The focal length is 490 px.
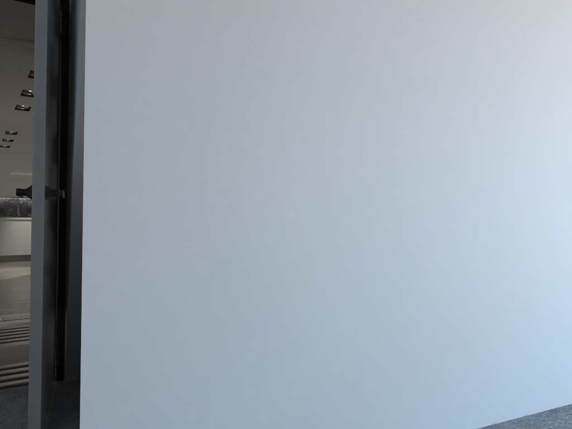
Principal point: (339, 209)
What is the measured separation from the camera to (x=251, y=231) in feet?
5.22

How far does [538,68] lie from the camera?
7.41ft

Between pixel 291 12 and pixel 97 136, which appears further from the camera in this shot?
pixel 291 12

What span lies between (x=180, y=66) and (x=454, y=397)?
62.7 inches

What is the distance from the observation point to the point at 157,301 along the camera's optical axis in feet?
4.76

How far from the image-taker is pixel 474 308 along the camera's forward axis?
2034 millimetres

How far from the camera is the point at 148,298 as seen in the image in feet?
4.72

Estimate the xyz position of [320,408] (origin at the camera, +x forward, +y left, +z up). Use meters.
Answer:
(1.69, 0.07, -0.69)

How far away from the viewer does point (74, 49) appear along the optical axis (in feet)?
6.78

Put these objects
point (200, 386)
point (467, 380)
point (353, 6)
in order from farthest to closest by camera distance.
1. point (467, 380)
2. point (353, 6)
3. point (200, 386)

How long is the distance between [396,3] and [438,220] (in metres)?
0.86

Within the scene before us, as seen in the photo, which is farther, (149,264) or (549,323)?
(549,323)

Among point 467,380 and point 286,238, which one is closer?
point 286,238

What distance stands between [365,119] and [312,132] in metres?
0.22

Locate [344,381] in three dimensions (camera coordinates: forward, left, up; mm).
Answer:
(1738, -15, -609)

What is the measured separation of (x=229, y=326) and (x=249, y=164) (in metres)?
0.52

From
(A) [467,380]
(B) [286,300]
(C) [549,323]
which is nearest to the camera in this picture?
(B) [286,300]

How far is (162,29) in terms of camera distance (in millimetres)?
1480

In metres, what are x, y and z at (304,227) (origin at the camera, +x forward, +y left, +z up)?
(1.68, 0.12, -0.06)

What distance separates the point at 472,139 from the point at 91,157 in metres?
1.43

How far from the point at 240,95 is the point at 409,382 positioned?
1.21 meters

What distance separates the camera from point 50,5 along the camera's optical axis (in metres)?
1.99

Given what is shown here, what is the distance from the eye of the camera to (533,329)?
2196 mm
